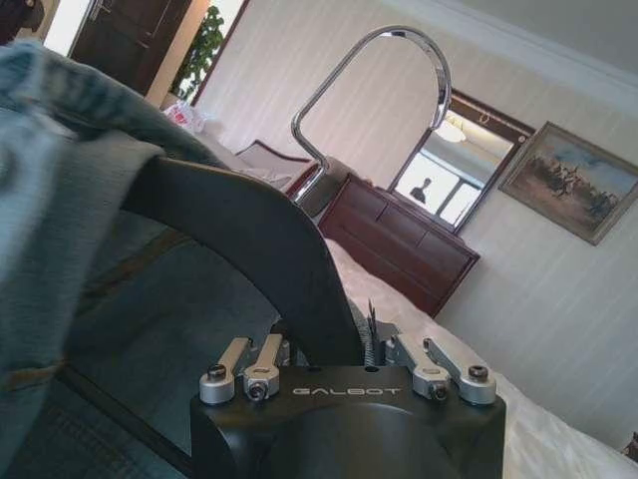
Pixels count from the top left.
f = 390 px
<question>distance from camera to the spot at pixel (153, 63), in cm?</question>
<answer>Approximately 418.7 cm.</answer>
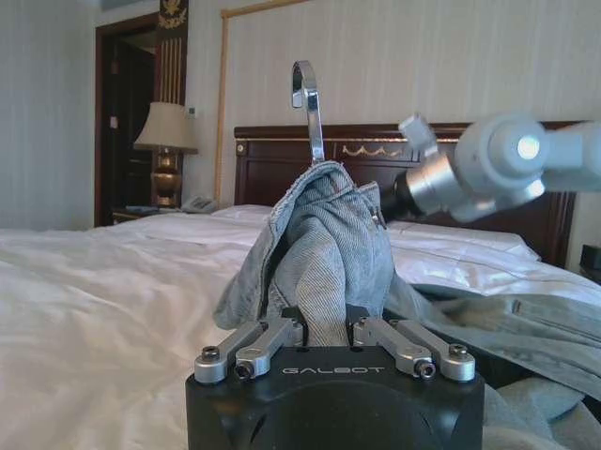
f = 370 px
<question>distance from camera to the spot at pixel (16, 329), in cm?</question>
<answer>Approximately 48.6 cm.</answer>
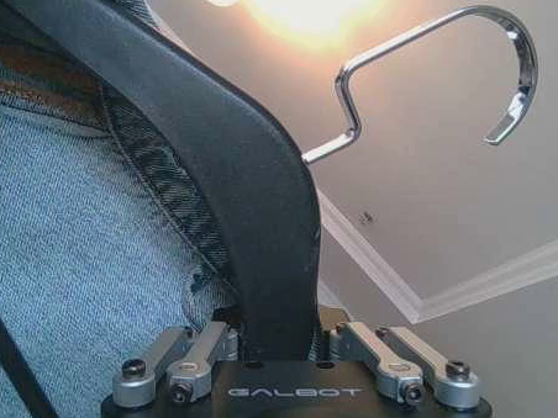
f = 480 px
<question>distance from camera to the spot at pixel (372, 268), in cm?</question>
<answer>Approximately 325.7 cm.</answer>
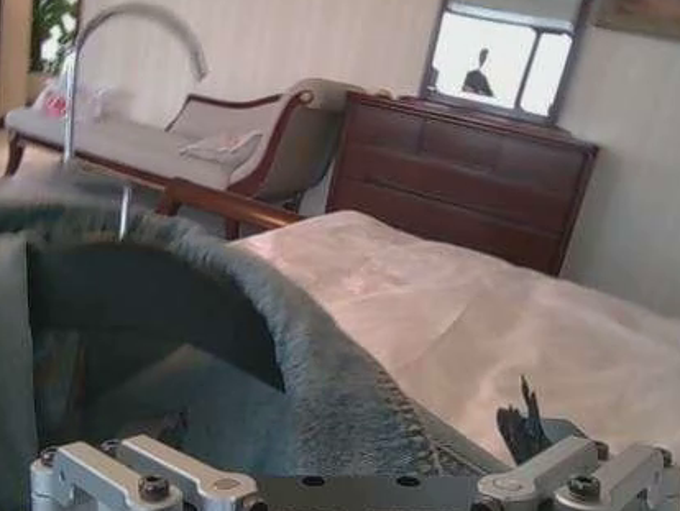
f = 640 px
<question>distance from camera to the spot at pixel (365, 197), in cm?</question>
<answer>Approximately 306.0 cm.</answer>
